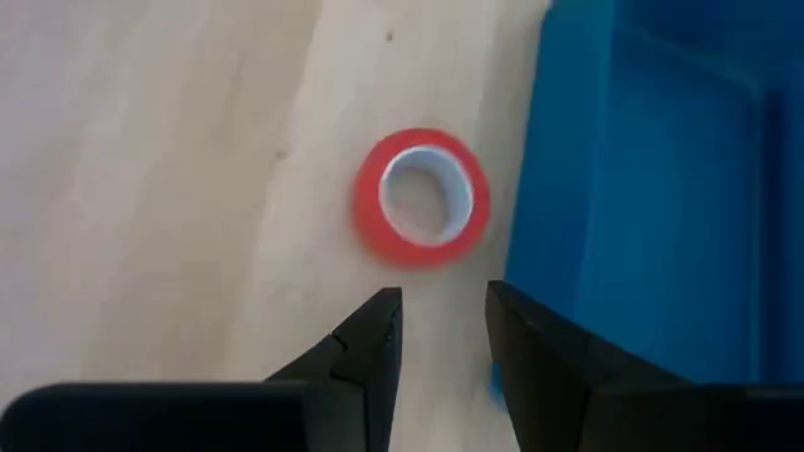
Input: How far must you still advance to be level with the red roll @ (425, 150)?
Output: The red roll @ (425, 150) is 3 inches ahead.
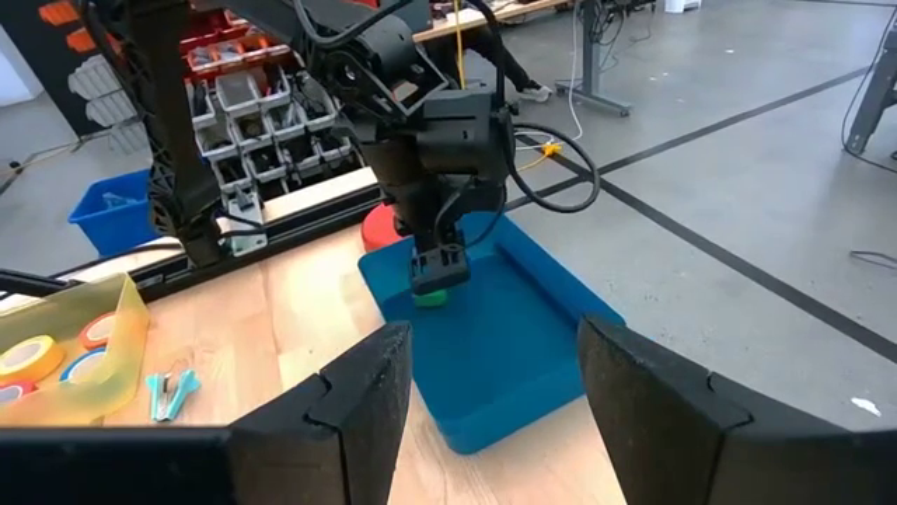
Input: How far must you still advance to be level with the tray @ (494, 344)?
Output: The tray @ (494, 344) is 13 inches ahead.
